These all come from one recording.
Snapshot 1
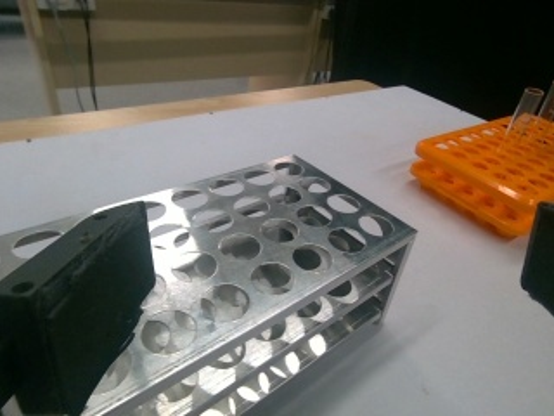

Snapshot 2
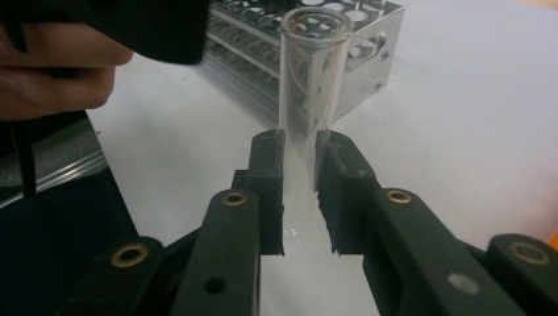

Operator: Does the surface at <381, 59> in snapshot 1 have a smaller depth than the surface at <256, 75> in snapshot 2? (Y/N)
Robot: N
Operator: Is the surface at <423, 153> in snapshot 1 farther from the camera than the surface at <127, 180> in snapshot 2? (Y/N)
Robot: Y
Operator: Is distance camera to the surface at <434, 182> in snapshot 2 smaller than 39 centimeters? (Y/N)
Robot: Y
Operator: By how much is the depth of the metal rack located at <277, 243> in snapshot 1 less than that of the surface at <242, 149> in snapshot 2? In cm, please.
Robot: 6.3 centimeters
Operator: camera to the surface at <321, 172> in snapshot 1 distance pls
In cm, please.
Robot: ~24.0 centimeters
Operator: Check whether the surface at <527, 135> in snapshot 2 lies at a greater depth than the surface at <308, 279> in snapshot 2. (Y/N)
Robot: Y
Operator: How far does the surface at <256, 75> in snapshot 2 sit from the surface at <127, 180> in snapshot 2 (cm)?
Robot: ~14.5 centimeters
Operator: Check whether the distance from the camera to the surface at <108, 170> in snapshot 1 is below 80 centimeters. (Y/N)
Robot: Y
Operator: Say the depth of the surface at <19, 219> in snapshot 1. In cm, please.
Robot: ~28.6 centimeters
